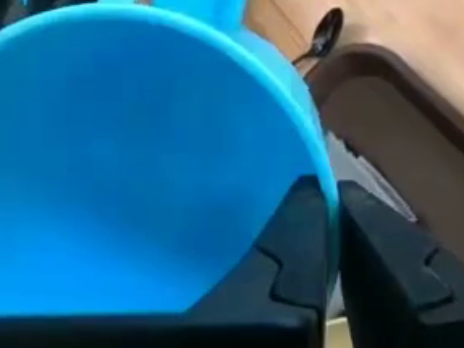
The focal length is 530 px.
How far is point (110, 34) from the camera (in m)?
0.107
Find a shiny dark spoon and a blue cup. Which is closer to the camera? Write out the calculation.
Shiny dark spoon: at (330, 26), depth: about 48.0 cm
Blue cup: at (113, 141), depth: about 12.7 cm
Comparison: 12.7 < 48.0
Closer to the camera: blue cup
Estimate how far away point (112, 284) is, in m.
0.131
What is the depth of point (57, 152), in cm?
12.4
